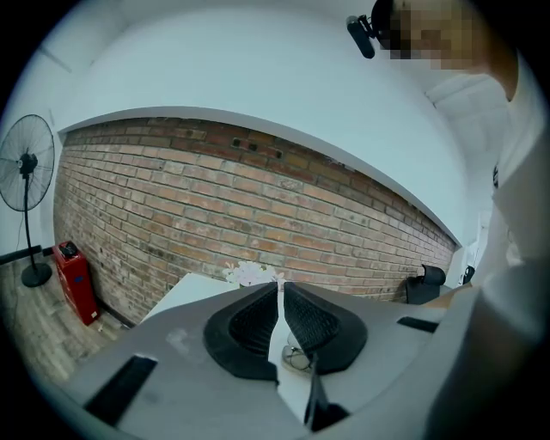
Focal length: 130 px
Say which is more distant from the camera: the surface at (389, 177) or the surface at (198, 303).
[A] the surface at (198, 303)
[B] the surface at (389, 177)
[B]

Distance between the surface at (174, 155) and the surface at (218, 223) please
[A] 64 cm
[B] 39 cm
[B]

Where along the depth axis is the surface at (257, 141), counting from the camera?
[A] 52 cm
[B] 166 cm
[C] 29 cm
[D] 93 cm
[A]

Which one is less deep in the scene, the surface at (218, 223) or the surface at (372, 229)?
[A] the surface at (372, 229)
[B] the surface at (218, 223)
[B]

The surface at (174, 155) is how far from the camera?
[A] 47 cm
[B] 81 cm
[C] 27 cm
[A]

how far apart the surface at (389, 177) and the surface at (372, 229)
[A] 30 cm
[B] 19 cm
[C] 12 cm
[A]

